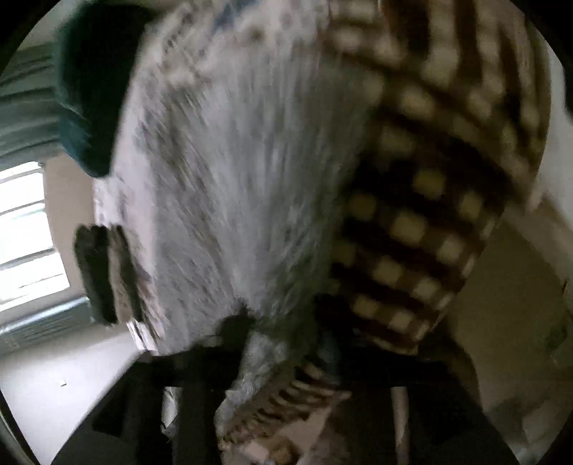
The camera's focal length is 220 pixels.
Of the surface at (117, 285) and the surface at (131, 348), the more remote from the camera is the surface at (131, 348).
The z-distance from the camera to the surface at (179, 64) is 21.3 cm.
A straight line from the surface at (131, 297) to the surface at (100, 314) would be 13.8 cm long.
Seen from the camera, the surface at (131, 297) lies at a depth of 51.6 cm.
Going straight from the surface at (119, 359) to the surface at (179, 64) covers 267.3 cm.
